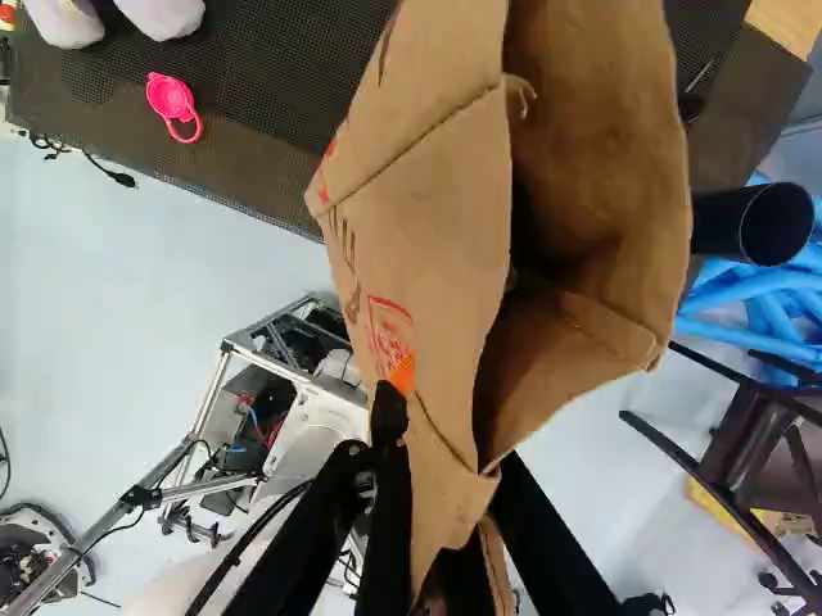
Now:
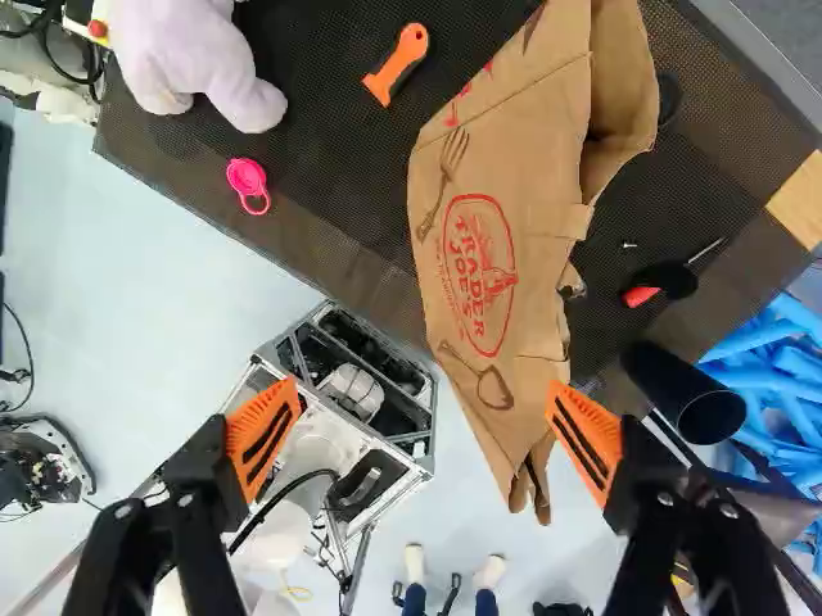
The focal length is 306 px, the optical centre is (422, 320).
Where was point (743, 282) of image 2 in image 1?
[748, 112]
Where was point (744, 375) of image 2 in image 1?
[760, 278]
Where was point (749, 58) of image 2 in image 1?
out of view
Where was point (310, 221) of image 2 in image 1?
[252, 140]
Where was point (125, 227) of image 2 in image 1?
[81, 270]
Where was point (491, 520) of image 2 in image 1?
hidden
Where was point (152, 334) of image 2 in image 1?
[126, 383]
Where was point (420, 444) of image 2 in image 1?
hidden
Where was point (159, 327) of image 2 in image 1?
[133, 373]
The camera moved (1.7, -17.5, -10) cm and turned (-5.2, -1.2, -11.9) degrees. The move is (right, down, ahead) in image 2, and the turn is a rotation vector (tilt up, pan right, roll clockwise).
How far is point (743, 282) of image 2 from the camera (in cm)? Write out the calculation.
Same point in image 1: (748, 112)
Lens distortion: too large to triangulate
Depth by eye ≈ 49.2 cm
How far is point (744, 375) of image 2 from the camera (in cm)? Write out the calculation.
Same point in image 1: (760, 278)
Lens distortion: too large to triangulate
Depth by eye ≈ 105.3 cm
